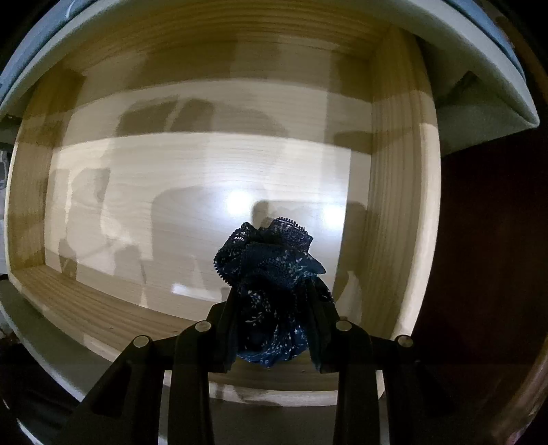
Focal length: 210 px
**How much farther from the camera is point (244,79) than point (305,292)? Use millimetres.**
38 millimeters

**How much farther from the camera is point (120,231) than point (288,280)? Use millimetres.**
47 millimeters

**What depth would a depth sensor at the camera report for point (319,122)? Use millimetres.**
143 millimeters

